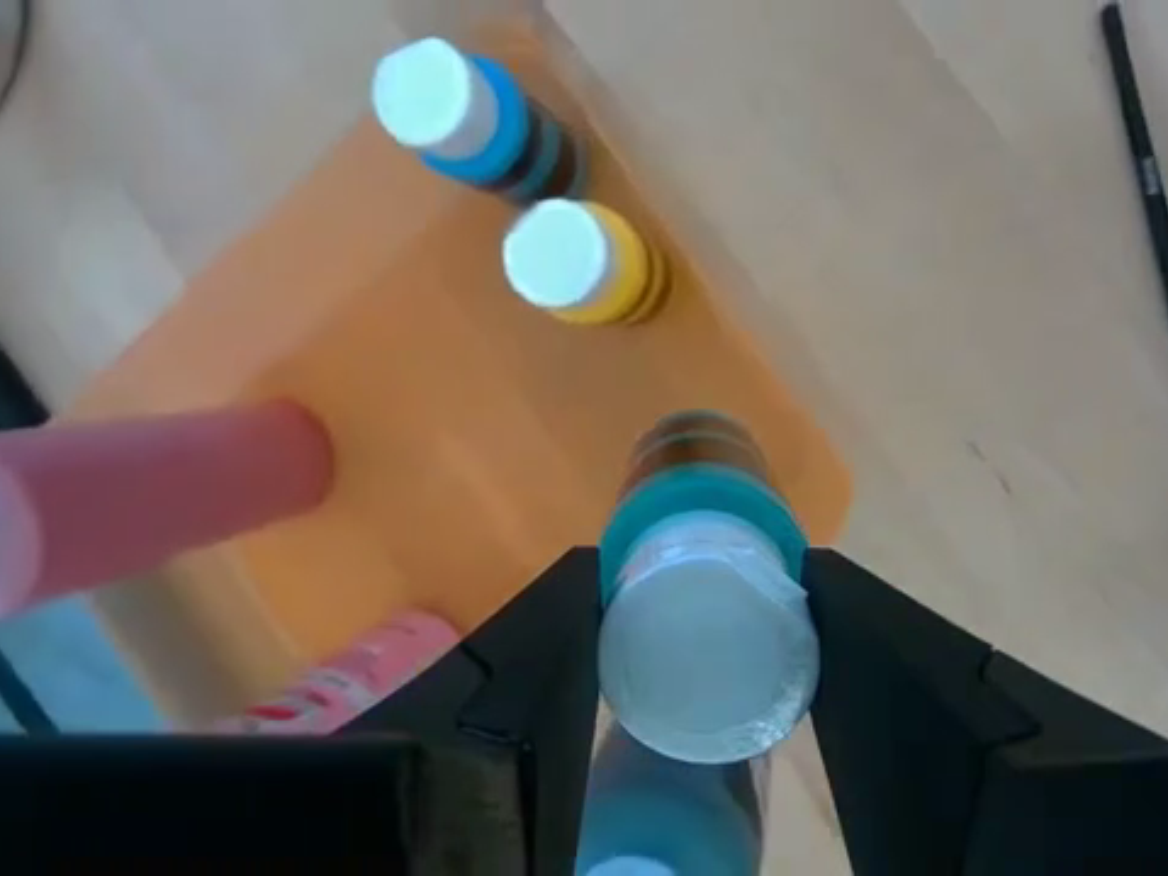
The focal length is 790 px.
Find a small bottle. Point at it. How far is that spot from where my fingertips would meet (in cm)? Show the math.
Where the fingertips would meet: pixel (695, 583), depth ≈ 11.0 cm
Small bottle: pixel (456, 110), depth ≈ 20.0 cm
Forward = object depth − fingertip depth = 20.0 − 11.0 = 9.0 cm
Right of the fingertips ≈ -5.3 cm
Down from the fingertips ≈ -10.4 cm
Distance = √(forward² + right² + down²) = √(9.0² + (-5.3)² + (-10.4)²) = 14.7 cm
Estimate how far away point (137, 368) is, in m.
0.349
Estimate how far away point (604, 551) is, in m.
0.114
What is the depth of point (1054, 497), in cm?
27.1
